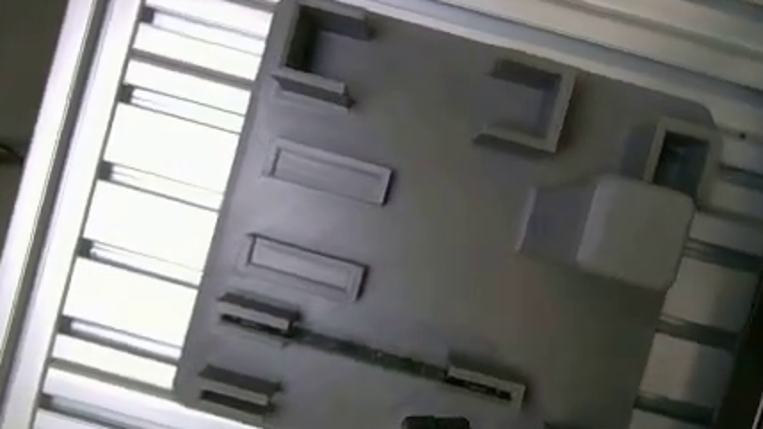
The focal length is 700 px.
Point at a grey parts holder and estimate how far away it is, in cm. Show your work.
Pixel: (377, 287)
Opposite edges: (226, 195), (658, 313)
Size in pixels = sqrt((658 - 226)**2 + (313 - 195)**2) = 448 px
Actual size ~ 21.6 cm
Distance = focal length * actual size / size in pixels = 700 * 21.6 / 448 = 33.8 cm
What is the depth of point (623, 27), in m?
0.34
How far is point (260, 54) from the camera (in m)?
0.35
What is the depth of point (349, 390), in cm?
33.7
